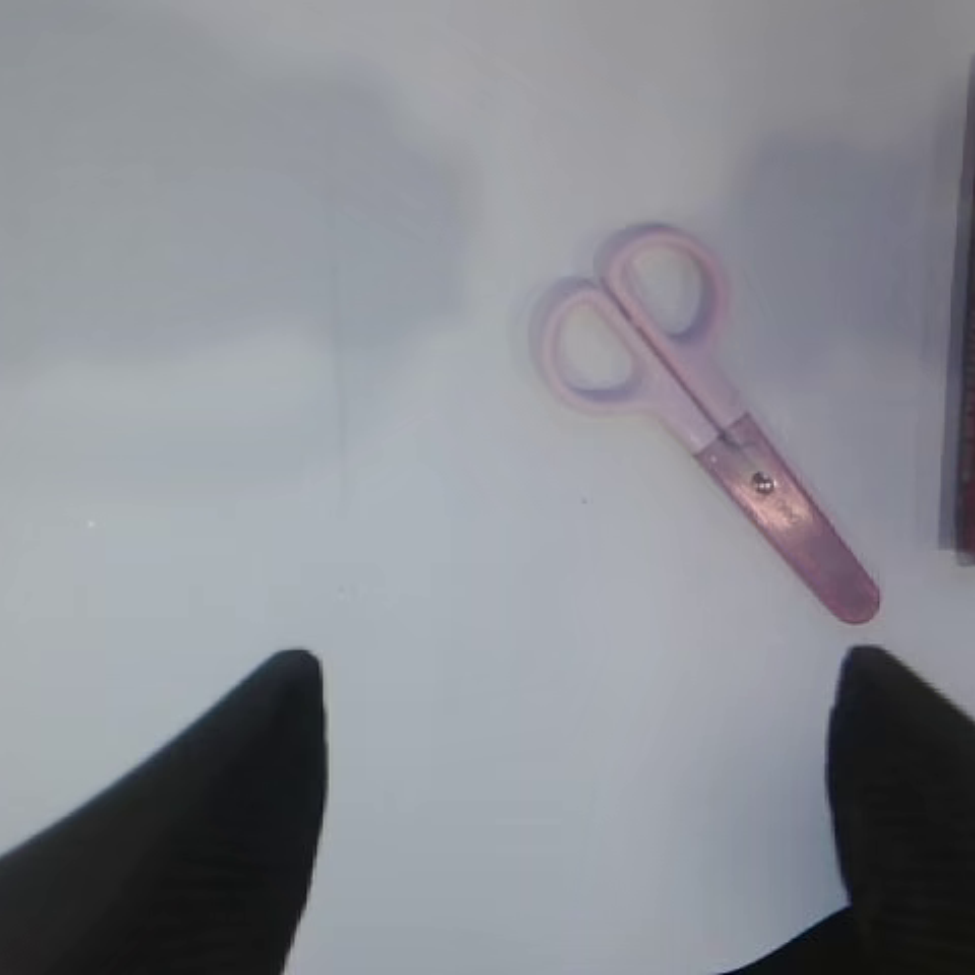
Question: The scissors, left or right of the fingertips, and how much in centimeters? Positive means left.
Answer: -2.6

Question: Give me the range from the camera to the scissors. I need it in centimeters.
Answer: 25.9

